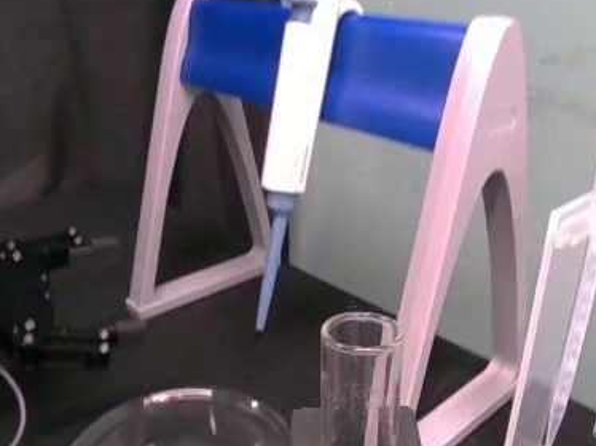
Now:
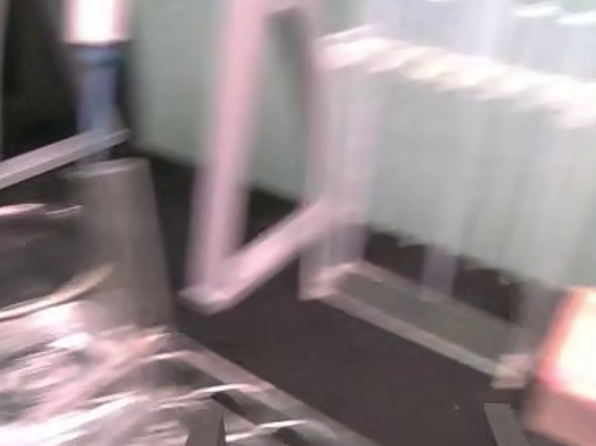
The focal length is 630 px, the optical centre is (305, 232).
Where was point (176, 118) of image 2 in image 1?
[324, 232]
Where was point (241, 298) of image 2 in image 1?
out of view
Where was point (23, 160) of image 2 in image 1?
[184, 282]
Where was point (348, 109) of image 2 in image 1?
[565, 289]
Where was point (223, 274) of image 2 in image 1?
out of view
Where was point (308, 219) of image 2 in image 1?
[487, 387]
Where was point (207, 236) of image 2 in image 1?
hidden
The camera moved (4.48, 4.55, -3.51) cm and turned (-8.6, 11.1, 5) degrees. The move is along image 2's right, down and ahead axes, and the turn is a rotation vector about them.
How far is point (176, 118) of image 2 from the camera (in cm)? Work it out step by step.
In image 1: (324, 232)
Lens distortion: small
Corrected for the turn = (324, 232) rotated by (8.6, -11.1, -5) degrees = (196, 140)
Shift in y = 140 - 118 = 22 px
Pixels from centre = 140 - 232 = -92 px
Depth = (focal length * move down - pixels from centre * move ahead) / shift = (630 * 4.55 - (-92) * (-3.51)) / 22 = (2866.5 - 322.92) / 22 = 2543.58 / 22 = 115.6 cm
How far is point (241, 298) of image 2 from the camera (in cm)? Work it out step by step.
In image 1: out of view, so can't triangulate
Estimated depth: about 44.6 cm
